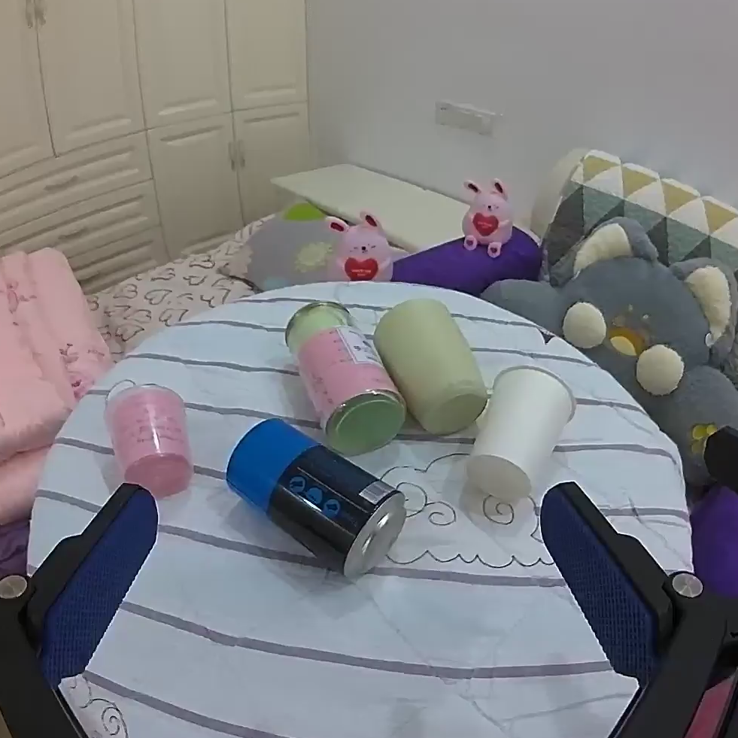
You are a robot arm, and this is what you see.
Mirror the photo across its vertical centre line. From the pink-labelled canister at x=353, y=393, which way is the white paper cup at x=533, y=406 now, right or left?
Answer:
Left
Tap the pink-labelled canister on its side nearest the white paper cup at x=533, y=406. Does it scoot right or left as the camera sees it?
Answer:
Left
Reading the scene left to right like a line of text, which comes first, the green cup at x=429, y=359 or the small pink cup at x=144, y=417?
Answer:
The small pink cup
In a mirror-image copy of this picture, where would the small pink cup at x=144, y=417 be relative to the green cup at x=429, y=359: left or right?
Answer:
Right
